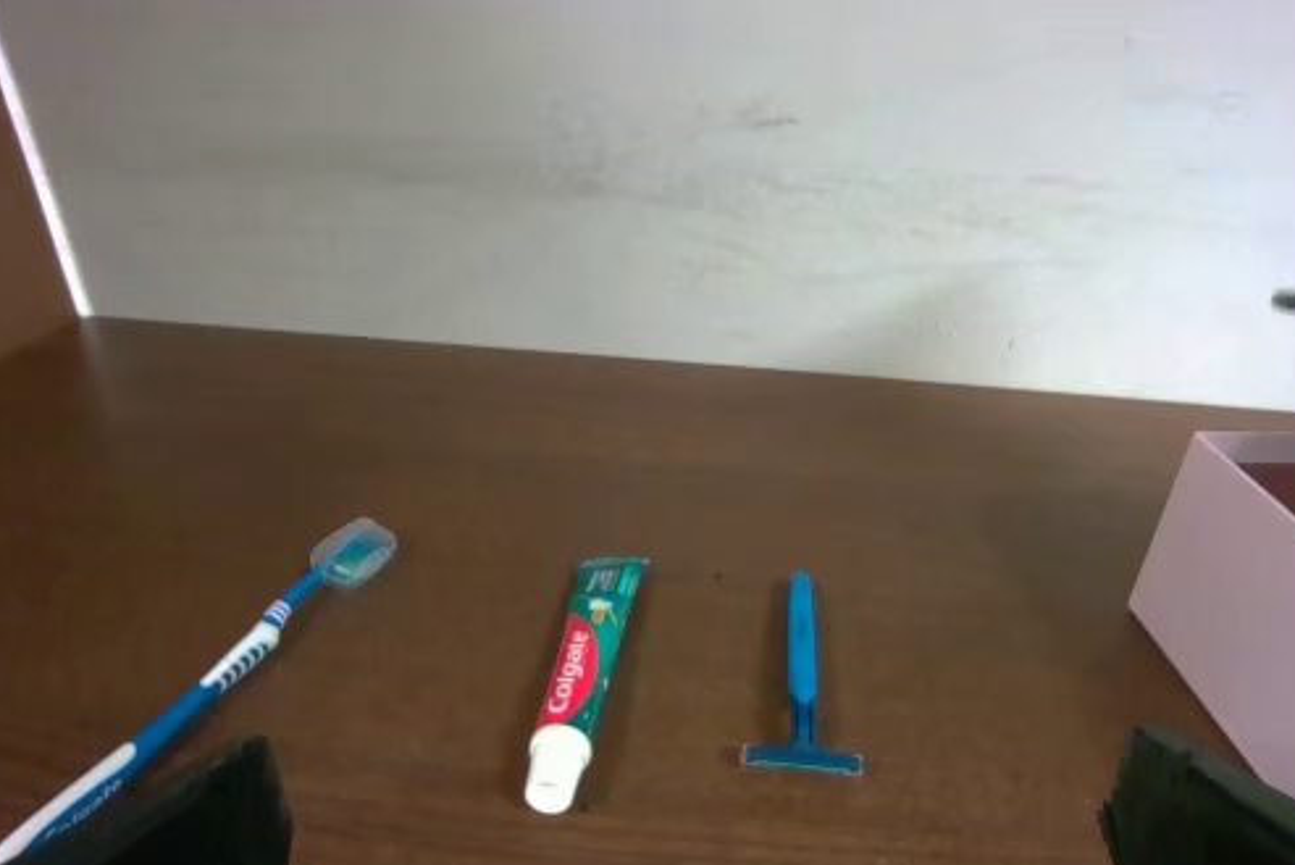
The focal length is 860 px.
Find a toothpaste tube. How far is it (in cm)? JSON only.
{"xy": [608, 577], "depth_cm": 38.0}
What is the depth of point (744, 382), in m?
0.604
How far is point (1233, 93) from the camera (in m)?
0.506
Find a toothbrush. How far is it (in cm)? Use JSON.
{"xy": [355, 550], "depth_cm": 39.1}
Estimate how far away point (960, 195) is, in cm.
55.2
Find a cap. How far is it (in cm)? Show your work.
Location: (560, 750)
Opposite edges: (552, 814), (563, 725)
Apparent size = sqrt((563 - 552)^2 + (814 - 725)^2) = 90 px
Real size: about 2.8 cm
Depth = focal length * real size / apparent size = 860 * 2.8 / 90 = 26.8 cm
